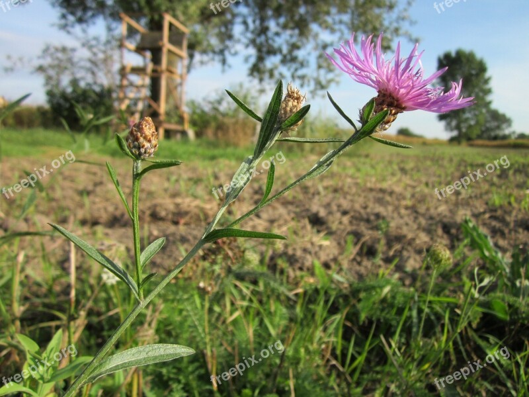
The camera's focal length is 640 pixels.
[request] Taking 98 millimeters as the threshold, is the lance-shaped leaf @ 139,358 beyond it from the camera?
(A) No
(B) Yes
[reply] (B) Yes
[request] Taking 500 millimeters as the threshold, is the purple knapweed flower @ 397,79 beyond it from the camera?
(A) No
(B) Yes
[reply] (A) No
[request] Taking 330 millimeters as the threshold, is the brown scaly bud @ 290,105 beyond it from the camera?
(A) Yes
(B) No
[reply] (B) No
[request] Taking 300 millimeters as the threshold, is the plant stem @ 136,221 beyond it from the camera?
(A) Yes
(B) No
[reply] (B) No
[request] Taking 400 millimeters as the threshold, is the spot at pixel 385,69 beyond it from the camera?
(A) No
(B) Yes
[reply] (A) No
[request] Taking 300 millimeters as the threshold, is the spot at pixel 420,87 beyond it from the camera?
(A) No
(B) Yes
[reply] (A) No
